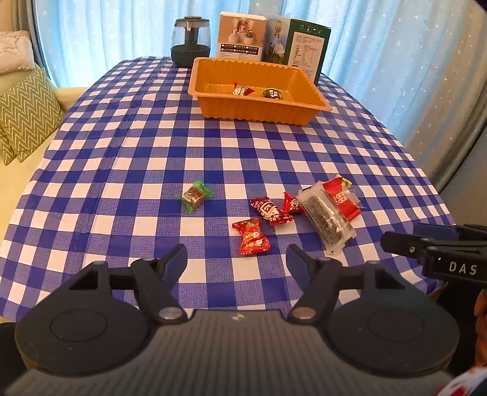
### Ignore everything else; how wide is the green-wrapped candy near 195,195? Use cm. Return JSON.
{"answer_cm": 2.5}

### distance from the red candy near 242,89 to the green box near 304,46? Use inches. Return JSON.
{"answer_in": 10.0}

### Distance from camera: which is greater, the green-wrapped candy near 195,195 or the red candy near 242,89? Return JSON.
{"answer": "red candy"}

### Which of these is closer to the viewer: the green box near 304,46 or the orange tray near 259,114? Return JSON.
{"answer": "orange tray"}

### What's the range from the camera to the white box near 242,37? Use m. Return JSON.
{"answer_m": 0.541}

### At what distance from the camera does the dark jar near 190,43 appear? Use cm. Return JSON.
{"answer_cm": 58.2}

